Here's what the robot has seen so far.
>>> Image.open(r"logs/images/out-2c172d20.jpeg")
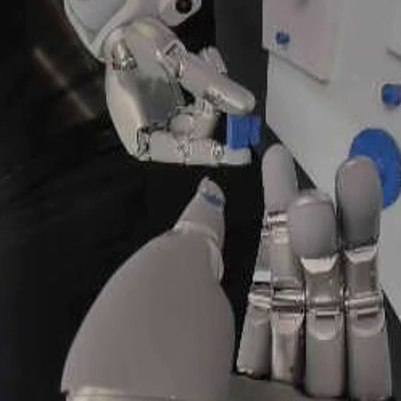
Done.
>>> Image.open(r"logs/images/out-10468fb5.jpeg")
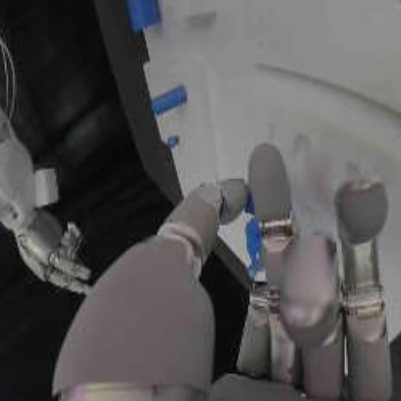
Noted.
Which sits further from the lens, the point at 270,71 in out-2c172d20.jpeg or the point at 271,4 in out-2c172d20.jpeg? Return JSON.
{"estimate": "point at 270,71 in out-2c172d20.jpeg"}
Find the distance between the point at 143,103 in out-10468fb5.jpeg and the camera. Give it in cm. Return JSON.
{"estimate_cm": 42.4}
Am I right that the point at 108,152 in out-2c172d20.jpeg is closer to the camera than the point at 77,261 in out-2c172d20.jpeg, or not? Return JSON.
{"estimate": false}
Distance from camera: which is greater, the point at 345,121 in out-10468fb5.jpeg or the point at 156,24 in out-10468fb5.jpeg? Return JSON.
{"estimate": "point at 156,24 in out-10468fb5.jpeg"}
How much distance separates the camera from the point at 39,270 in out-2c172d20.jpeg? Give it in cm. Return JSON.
{"estimate_cm": 86.6}
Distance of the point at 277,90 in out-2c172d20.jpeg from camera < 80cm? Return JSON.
{"estimate": true}
